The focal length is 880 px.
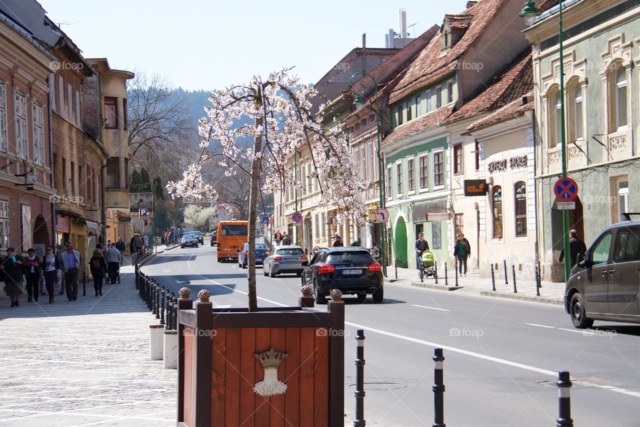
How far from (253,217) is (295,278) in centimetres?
3189

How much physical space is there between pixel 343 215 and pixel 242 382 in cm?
319

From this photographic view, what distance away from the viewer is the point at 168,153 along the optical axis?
237ft

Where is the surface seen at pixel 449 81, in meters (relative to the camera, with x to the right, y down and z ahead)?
(6.21, -6.37, 42.56)

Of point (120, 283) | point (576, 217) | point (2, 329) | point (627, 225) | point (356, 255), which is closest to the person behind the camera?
point (627, 225)

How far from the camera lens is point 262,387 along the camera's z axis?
6.40m

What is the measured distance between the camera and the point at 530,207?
3238 centimetres

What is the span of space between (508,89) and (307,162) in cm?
3140

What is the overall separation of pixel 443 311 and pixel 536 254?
12211mm

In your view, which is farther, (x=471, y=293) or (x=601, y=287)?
(x=471, y=293)

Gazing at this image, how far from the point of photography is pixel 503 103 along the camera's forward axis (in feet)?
121

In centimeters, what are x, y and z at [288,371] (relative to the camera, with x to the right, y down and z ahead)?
(-23, 115, 644)

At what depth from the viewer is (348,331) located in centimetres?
1602

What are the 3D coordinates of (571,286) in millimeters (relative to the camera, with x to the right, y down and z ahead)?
(4683, 1358, 16453)

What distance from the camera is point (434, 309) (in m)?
21.0

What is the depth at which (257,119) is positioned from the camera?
8.54 metres

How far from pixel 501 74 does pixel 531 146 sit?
9.83 meters

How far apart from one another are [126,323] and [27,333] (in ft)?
7.37

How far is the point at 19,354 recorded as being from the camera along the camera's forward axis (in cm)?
1325

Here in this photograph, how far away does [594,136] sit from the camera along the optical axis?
1078 inches

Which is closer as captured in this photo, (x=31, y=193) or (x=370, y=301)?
(x=370, y=301)

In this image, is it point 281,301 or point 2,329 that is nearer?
point 2,329

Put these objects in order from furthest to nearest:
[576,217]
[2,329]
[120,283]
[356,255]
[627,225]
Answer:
1. [120,283]
2. [576,217]
3. [356,255]
4. [2,329]
5. [627,225]
